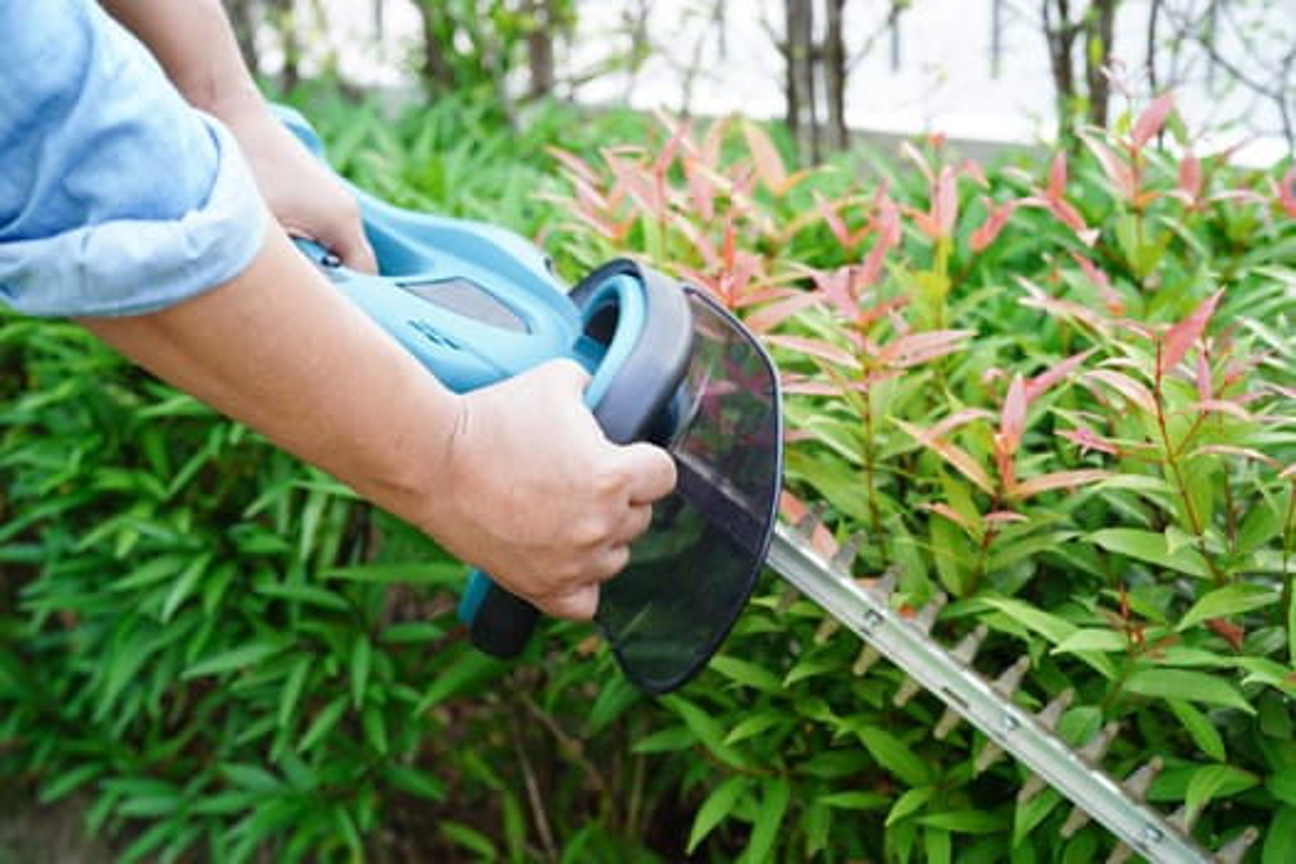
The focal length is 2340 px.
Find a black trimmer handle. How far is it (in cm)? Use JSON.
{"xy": [618, 408], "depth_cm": 107.1}
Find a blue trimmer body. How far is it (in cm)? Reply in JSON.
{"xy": [628, 393], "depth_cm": 107.3}
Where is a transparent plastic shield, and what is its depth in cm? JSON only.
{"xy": [704, 509], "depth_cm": 115.1}
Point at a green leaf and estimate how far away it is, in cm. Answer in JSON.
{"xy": [1186, 687], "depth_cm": 111.2}
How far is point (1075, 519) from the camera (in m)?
1.23
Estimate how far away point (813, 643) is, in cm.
124.7
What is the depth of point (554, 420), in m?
1.04
